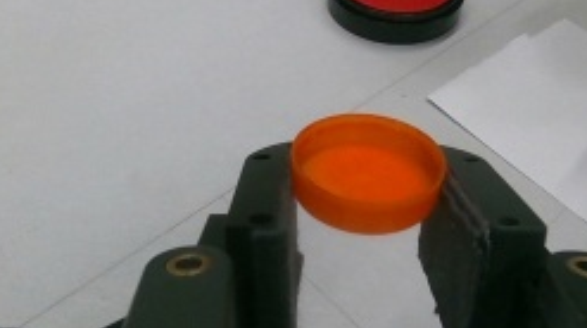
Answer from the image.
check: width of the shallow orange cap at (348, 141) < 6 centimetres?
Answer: Yes
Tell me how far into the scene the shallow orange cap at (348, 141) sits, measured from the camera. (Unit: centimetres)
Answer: 11.3
